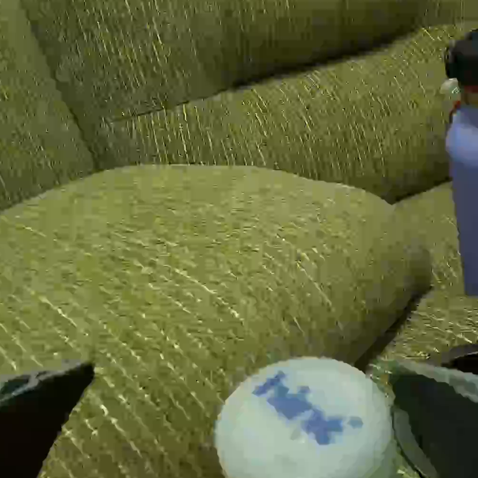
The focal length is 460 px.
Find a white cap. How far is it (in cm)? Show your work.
Pixel: (304, 446)
Edge pixels: (219, 460), (392, 438)
Apparent size = √((392 - 219)² + (460 - 438)²) = 174 px
Physical size ≈ 3.2 cm
Depth = focal length × physical size / apparent size = 460 × 3.2 / 174 = 8.5 cm
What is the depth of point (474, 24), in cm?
61.8
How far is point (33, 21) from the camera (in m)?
0.53
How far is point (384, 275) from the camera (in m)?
0.26
